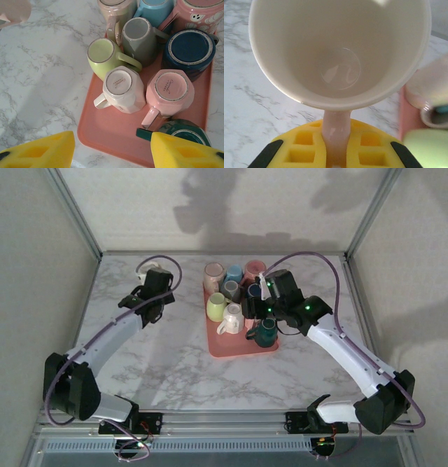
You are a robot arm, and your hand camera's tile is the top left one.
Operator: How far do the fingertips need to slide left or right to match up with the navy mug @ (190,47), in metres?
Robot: right: 0.136 metres
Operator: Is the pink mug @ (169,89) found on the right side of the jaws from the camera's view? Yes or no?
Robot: yes
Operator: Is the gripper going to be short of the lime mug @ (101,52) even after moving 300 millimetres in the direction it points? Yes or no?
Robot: no
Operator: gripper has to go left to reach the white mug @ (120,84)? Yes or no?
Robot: no
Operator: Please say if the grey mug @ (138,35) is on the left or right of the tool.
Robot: right
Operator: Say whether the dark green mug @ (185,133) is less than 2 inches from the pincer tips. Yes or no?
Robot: no
